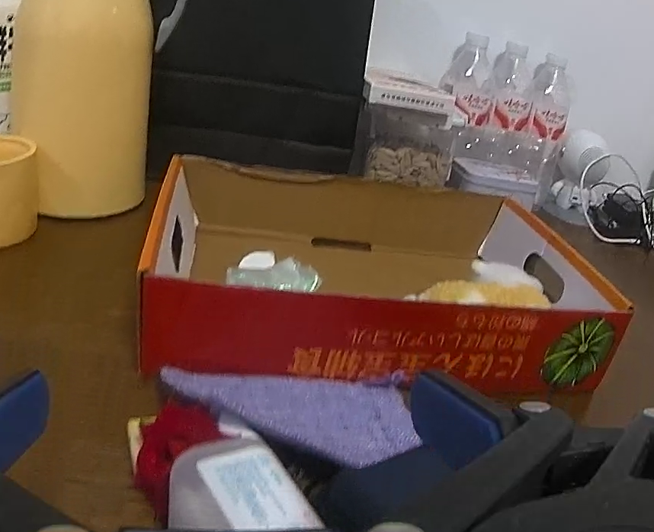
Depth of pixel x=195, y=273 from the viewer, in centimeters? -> 44.4 centimeters from the camera.
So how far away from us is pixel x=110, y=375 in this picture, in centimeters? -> Somewhere near 31.5 centimeters.
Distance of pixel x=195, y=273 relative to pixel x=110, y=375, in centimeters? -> Somewhere around 14.3 centimeters.
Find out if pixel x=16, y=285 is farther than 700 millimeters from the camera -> No.
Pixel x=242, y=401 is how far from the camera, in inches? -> Close to 11.7 inches.
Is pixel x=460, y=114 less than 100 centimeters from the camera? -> Yes.
